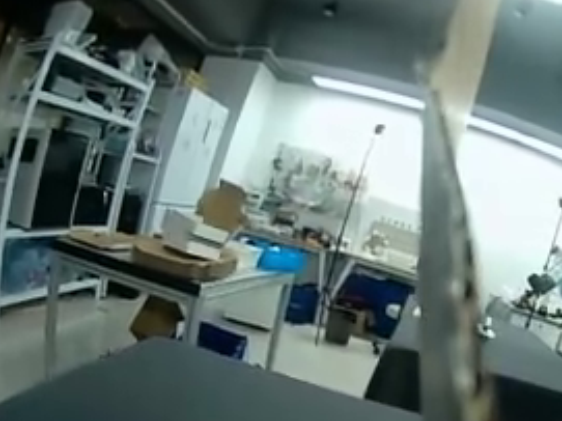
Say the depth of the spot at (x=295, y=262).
213.1 cm
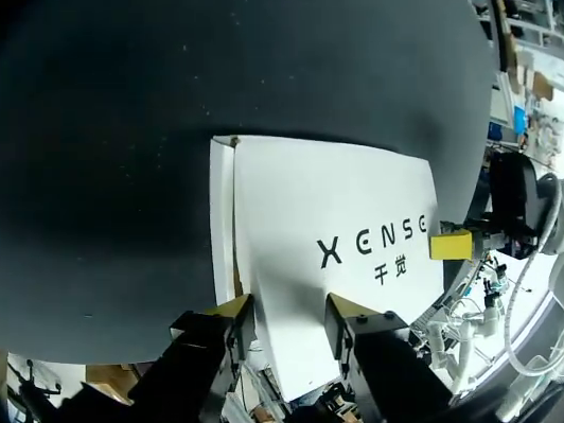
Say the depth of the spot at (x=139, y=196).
11.8 cm
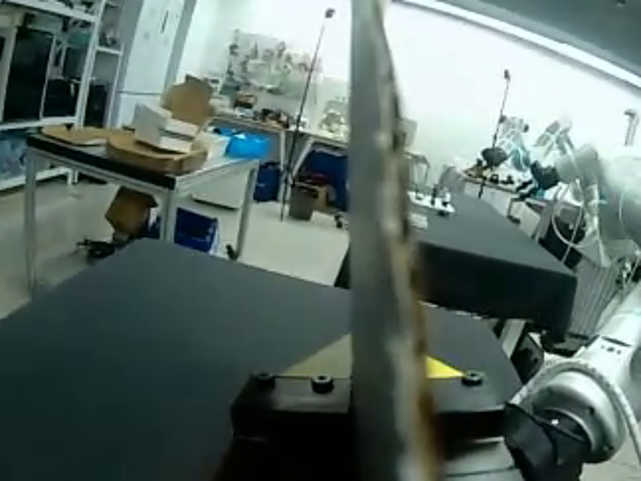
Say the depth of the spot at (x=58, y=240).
217.3 cm
